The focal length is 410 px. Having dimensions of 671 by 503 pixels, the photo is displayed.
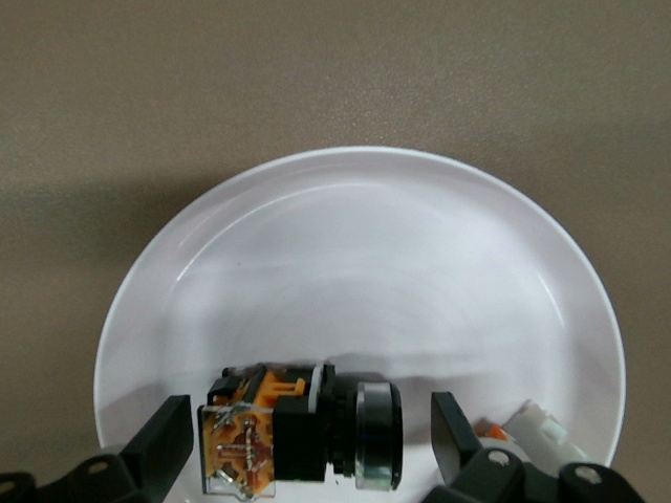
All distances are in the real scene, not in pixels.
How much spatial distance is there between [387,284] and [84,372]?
0.12 metres

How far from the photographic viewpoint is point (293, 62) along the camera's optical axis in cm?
13.6

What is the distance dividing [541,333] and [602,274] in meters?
0.03

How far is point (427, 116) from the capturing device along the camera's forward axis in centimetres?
14.0

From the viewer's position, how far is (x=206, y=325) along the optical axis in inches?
5.88

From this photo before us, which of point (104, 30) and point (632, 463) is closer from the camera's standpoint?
point (104, 30)

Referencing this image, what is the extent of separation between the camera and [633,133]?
14.2 cm

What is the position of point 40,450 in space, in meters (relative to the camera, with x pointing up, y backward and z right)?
(-0.079, -0.162, -0.120)

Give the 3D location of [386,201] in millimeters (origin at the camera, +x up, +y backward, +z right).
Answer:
(18, -139, 17)

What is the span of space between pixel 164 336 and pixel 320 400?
0.06m

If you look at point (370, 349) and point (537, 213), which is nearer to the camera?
point (537, 213)

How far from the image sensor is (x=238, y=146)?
0.14 metres

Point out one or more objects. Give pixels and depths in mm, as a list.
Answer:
- pale pink plate [368,262]: 146 mm
- orange switch [282,431]: 130 mm

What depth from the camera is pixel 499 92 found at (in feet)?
0.46

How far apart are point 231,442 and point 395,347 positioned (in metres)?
0.07

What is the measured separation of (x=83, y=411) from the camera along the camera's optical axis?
16.0cm

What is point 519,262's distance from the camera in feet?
0.47
